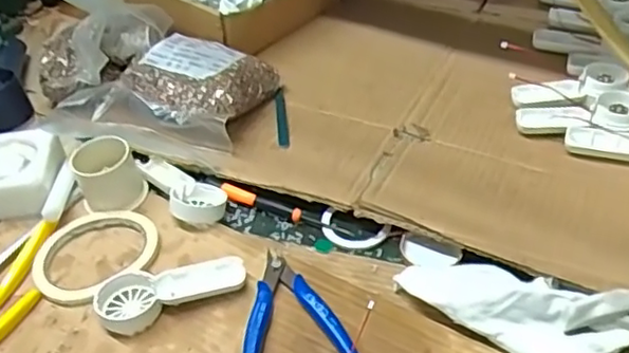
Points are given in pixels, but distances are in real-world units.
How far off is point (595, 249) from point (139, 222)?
366mm

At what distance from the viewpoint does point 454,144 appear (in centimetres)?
61.6

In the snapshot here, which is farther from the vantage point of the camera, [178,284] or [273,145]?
[273,145]

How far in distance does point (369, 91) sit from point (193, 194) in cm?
22.9

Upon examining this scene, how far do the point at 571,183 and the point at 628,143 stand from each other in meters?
0.07

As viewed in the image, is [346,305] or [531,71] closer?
[346,305]

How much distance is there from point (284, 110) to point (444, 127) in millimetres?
158

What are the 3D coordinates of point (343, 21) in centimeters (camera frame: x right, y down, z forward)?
(3.5, -18.8, 81.0)

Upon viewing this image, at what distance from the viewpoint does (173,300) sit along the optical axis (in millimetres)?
501

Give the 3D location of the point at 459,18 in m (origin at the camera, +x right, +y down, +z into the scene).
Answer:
(0.176, -0.192, 0.814)

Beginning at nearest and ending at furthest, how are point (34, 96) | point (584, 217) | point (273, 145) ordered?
point (584, 217) < point (273, 145) < point (34, 96)

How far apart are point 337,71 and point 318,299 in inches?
12.35

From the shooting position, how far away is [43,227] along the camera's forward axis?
56.7 cm

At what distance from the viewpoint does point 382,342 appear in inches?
18.23

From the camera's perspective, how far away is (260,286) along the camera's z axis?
1.652 ft

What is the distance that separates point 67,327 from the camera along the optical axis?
0.50 metres

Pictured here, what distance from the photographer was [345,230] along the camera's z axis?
1.821ft

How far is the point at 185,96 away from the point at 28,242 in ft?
0.62

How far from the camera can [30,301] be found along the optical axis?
1.704ft

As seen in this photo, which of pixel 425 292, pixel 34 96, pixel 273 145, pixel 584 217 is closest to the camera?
pixel 425 292

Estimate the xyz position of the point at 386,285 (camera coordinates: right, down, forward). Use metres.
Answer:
(0.055, 0.084, 0.514)

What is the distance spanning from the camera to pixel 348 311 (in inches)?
19.27

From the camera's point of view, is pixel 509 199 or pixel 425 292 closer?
pixel 425 292
